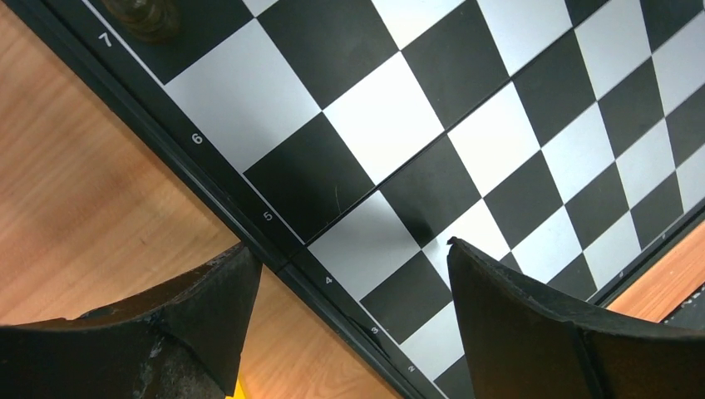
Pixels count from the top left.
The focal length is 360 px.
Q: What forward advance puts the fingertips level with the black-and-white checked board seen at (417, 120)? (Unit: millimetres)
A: 47 millimeters
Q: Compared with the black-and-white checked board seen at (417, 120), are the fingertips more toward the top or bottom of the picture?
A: bottom
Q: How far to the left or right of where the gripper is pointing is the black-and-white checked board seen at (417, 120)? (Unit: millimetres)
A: 27 millimeters to the right
